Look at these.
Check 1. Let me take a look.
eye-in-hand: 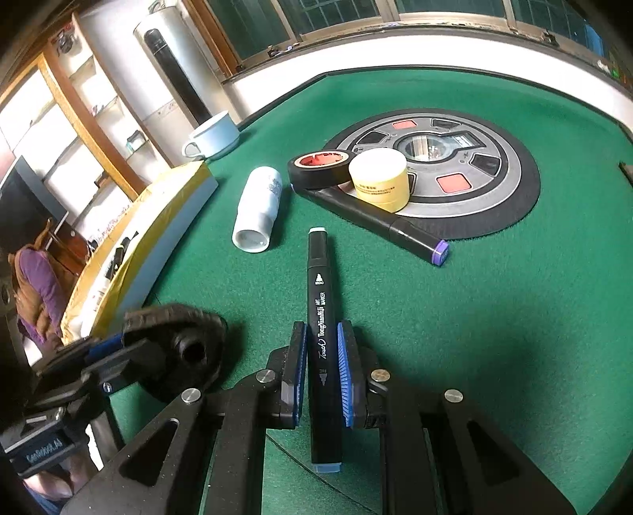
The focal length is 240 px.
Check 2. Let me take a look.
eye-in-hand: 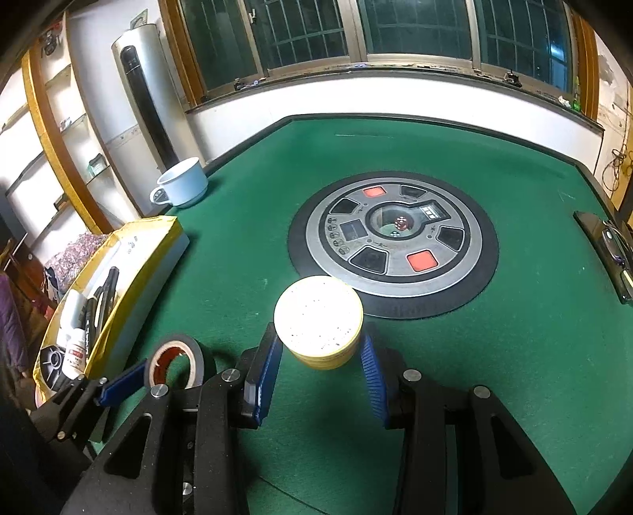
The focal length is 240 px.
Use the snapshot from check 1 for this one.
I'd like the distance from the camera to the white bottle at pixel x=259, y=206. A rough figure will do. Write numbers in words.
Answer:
eighteen centimetres
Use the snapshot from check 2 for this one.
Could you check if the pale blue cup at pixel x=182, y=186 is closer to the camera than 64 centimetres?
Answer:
yes
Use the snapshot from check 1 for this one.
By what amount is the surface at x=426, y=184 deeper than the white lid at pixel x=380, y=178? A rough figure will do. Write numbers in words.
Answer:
three centimetres
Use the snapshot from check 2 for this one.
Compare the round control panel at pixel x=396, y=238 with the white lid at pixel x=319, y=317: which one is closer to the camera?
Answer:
the white lid
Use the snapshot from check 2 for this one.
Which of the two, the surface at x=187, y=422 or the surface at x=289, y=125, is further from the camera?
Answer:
the surface at x=289, y=125
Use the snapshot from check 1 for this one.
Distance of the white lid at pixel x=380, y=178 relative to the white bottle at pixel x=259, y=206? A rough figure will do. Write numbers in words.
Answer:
nine centimetres
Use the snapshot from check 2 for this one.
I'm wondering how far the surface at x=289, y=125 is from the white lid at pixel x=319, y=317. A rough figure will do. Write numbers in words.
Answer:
sixty-three centimetres
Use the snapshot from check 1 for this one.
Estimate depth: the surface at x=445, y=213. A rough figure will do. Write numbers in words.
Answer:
fifteen centimetres
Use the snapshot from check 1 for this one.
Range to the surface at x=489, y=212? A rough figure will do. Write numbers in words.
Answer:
thirteen centimetres
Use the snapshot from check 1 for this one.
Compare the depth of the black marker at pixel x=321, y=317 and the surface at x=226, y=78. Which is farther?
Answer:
the surface at x=226, y=78
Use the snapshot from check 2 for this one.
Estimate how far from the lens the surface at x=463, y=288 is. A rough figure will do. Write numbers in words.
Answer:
eighteen centimetres
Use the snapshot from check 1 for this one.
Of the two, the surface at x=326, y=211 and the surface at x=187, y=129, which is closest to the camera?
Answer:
the surface at x=326, y=211
